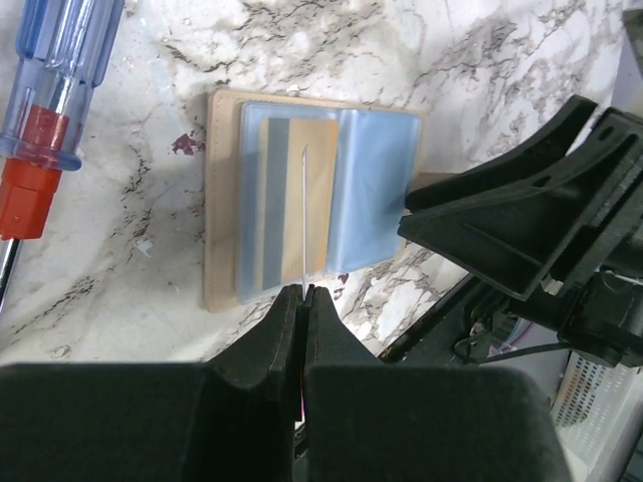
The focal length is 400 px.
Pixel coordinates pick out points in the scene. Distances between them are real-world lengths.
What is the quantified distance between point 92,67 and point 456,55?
23.6cm

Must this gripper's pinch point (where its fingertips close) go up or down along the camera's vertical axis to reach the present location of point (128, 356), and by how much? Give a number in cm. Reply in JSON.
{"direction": "down", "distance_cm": 3.1}

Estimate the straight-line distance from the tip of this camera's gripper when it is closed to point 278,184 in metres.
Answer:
0.06

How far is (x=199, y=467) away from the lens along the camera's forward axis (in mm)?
36

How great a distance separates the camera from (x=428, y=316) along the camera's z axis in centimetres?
37.5

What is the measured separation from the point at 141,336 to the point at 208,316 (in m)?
0.03

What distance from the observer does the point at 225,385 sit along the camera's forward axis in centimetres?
4.1

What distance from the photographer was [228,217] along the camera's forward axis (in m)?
0.18

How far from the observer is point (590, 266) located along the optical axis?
0.20 m

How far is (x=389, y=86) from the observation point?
0.24m

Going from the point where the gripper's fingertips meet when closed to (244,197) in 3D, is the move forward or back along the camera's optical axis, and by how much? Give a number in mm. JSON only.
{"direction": "forward", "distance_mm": 31}

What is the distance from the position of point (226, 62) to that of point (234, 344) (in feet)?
0.42

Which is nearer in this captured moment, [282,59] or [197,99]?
[197,99]

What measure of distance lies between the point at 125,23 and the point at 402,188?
0.577 feet

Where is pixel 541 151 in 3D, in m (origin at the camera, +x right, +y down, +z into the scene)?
(0.129, -0.057, 0.233)

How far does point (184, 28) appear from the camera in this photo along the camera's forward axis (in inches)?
5.95

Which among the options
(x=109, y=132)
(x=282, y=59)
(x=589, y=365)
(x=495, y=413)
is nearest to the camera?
(x=495, y=413)

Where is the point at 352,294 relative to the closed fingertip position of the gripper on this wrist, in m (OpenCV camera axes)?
(0.026, 0.015, 0.124)

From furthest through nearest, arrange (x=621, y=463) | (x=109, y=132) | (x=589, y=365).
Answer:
(x=621, y=463) > (x=589, y=365) > (x=109, y=132)

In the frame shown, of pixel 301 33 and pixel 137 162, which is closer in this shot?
pixel 137 162

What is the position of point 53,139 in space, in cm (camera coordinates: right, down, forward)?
(-8.2, -3.3, 11.8)

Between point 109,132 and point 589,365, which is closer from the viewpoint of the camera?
point 109,132

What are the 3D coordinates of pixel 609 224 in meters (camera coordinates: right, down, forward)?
(0.140, -0.011, 0.191)

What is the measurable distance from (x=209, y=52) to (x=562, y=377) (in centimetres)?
94.3

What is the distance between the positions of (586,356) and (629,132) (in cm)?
30.1

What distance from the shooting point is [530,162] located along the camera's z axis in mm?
237

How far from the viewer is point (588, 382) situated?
31.29 inches
